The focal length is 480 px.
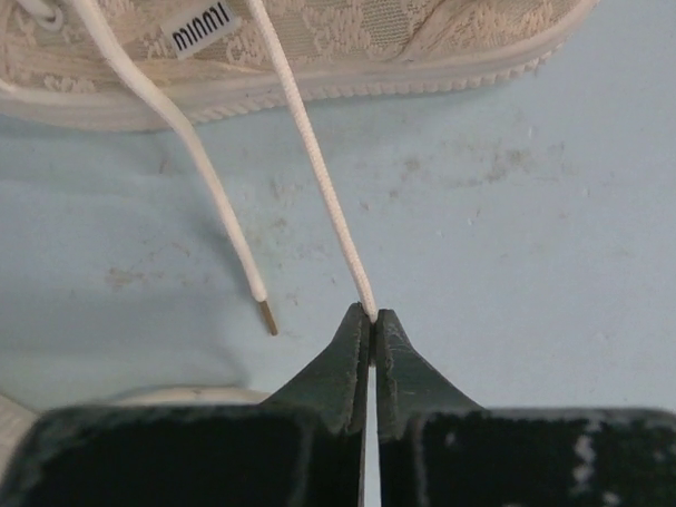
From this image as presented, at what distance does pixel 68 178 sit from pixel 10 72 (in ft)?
0.203

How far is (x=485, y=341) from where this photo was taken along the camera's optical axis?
0.208 metres

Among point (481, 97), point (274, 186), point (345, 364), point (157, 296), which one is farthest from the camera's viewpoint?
point (157, 296)

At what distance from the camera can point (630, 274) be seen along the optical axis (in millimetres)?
191

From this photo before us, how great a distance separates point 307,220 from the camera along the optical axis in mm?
203

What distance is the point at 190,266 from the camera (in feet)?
0.709

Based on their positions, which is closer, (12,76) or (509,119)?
(12,76)

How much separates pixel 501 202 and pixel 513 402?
0.095 meters

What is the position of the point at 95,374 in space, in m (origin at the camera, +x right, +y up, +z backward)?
(-0.115, -0.058, -0.239)

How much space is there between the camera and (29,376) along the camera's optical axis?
0.244m

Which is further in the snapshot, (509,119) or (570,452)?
(509,119)

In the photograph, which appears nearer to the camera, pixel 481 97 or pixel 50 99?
pixel 50 99

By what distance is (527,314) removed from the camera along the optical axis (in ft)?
0.663

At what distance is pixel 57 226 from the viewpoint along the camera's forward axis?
0.219m

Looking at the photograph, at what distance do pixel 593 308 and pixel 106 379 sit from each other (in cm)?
22.8

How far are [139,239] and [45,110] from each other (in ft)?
0.216

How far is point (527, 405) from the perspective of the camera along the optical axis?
0.214 meters

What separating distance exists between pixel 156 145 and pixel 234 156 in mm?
32

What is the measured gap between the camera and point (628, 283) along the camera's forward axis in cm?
19.2

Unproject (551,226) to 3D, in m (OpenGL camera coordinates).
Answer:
(0.088, 0.011, -0.190)

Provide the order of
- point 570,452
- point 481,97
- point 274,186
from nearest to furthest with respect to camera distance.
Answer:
1. point 570,452
2. point 481,97
3. point 274,186

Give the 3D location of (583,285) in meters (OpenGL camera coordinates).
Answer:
(0.105, -0.014, -0.195)

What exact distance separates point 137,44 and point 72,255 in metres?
0.118
